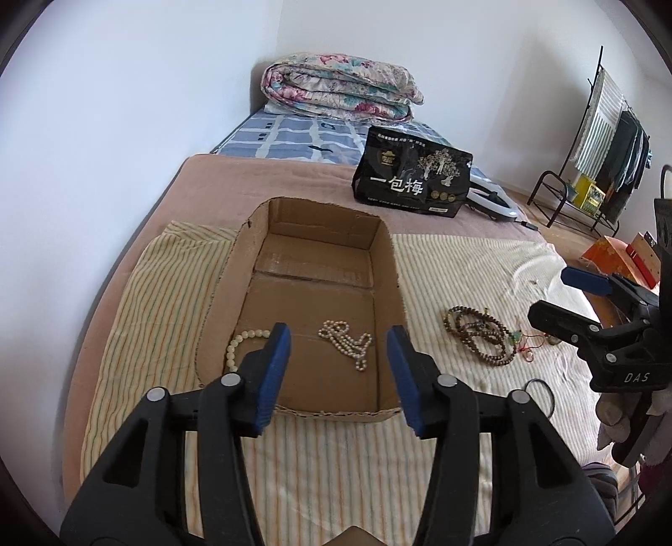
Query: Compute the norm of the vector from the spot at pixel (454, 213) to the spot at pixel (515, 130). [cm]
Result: I'd say 179.3 centimeters.
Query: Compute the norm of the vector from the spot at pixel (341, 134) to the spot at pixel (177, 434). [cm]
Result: I'd say 97.8 centimeters.
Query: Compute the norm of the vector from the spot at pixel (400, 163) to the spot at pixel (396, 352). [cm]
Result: I'd say 43.4 centimeters.
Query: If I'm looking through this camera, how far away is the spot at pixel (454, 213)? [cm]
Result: Approximately 52.0 centimeters.
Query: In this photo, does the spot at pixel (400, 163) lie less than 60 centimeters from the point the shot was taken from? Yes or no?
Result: yes
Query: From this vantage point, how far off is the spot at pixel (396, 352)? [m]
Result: Roughly 0.099 meters.
